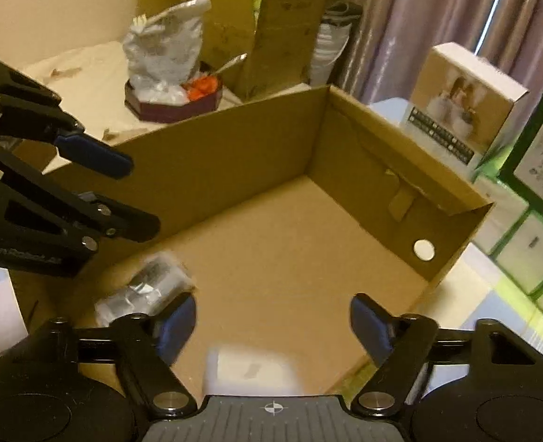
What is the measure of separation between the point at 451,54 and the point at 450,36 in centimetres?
105.7

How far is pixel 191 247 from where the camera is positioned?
1.100 ft

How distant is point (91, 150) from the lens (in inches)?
6.95

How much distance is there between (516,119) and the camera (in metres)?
0.368

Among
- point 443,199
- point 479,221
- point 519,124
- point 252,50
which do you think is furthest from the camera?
point 252,50

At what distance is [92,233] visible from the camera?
125 millimetres

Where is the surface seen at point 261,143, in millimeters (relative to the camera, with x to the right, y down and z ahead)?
(-10, -77, 344)

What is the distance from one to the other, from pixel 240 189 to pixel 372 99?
1402 millimetres

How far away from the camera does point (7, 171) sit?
0.096m

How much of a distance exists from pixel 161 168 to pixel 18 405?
0.247 meters

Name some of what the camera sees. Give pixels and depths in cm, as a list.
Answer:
- open cardboard box (227,154): 32.2 cm
- blurred white square night light (251,369): 26.4 cm
- blurred silver snack packet (145,290): 26.5 cm

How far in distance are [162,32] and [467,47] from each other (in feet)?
3.722

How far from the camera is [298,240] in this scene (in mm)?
364

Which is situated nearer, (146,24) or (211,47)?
(146,24)

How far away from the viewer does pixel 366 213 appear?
38.3cm

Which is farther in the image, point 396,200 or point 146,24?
point 146,24

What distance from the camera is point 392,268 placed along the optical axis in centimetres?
35.9

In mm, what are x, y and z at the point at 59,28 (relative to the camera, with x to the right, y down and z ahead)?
(-900, -811, 1126)
